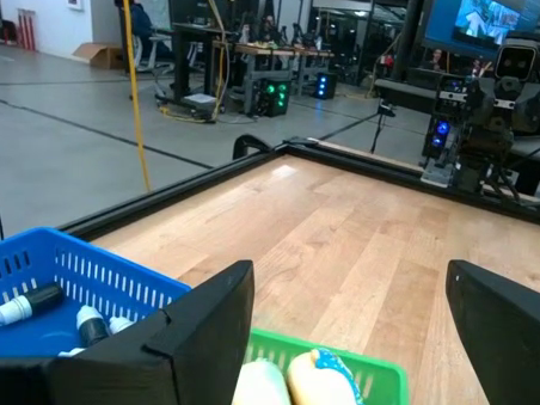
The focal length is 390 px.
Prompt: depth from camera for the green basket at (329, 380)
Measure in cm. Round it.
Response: roughly 18 centimetres

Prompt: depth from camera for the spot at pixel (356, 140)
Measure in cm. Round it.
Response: roughly 415 centimetres

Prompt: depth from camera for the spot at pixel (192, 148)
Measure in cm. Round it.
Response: roughly 346 centimetres

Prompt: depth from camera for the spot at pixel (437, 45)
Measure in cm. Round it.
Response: roughly 106 centimetres

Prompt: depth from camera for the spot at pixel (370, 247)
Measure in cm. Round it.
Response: roughly 48 centimetres

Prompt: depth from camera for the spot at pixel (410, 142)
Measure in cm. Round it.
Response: roughly 422 centimetres

